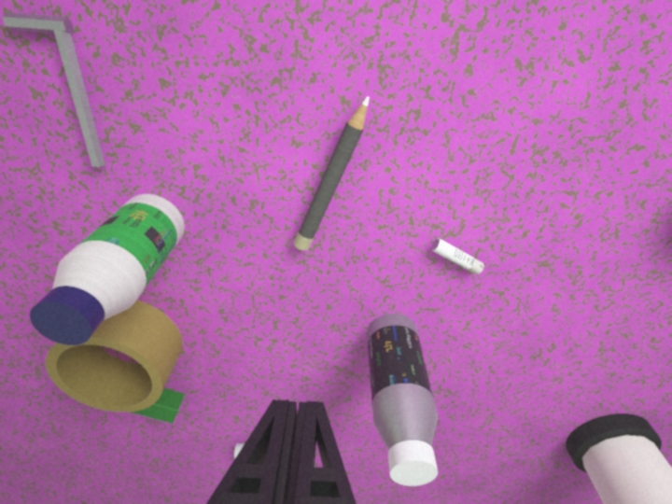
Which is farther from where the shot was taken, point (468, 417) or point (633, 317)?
point (468, 417)

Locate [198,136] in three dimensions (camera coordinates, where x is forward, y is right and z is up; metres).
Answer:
(0.256, -0.093, 0.078)

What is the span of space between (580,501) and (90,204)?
2.191 ft

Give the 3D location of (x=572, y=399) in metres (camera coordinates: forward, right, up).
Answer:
(0.396, 0.247, -0.154)

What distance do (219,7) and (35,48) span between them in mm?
116

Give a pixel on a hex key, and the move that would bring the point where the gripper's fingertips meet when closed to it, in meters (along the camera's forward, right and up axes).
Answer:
(70, 68), offset (0.108, -0.147, 0.160)

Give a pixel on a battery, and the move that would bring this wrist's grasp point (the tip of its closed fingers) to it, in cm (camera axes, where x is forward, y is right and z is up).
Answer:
(457, 256), offset (17.2, 10.5, 4.7)

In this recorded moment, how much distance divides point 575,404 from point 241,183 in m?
0.40

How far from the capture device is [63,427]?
0.43 m

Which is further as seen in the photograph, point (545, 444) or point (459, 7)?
point (545, 444)

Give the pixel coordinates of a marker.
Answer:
(331, 177)

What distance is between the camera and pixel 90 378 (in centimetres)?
34.2

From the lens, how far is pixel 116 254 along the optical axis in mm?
218

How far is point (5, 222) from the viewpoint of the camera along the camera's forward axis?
29.3 centimetres

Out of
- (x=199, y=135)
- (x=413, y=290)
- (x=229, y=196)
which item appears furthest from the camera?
(x=413, y=290)

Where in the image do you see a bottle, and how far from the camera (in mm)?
(108,270), 211 mm

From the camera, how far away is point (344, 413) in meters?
0.41

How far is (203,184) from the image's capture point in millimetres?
274

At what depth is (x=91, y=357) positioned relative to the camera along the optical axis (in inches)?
13.84

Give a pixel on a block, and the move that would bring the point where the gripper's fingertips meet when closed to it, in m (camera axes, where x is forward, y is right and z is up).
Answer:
[163, 406], offset (0.259, -0.160, -0.103)

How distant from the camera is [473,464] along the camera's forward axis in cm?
46.3

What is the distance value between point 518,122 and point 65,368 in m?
0.40
